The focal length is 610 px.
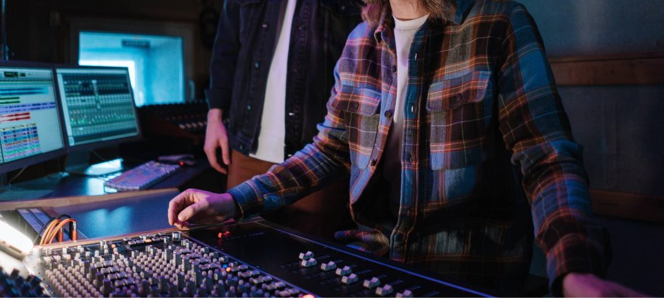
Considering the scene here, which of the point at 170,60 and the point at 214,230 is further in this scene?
the point at 170,60

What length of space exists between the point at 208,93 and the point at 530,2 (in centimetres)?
134

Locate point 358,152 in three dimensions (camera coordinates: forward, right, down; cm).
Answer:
(160, 7, 1)

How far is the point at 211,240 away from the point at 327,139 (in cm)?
52

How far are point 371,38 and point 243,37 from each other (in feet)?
3.02

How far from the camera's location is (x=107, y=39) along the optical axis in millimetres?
3605

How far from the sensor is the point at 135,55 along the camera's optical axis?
3.85 meters

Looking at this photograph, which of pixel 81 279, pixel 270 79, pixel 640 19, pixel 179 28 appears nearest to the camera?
pixel 81 279

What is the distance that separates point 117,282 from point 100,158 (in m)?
2.09

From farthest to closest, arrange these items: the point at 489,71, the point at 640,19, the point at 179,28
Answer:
the point at 179,28, the point at 640,19, the point at 489,71

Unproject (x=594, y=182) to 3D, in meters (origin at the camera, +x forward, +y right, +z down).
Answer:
(2.04, 0.88, 0.11)

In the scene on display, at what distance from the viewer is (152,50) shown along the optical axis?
12.8ft

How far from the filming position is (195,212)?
137 cm

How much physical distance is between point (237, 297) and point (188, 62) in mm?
3244

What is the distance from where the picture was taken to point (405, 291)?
93 centimetres

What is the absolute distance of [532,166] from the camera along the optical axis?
1.20m

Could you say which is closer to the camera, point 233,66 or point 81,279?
point 81,279

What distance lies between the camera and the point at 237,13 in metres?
2.51

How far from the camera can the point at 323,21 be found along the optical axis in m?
2.30

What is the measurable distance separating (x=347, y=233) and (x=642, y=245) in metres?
0.97

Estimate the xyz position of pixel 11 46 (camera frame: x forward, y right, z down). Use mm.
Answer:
(2928, -1547, -494)

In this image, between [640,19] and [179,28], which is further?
[179,28]

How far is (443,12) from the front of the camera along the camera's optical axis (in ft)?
4.75
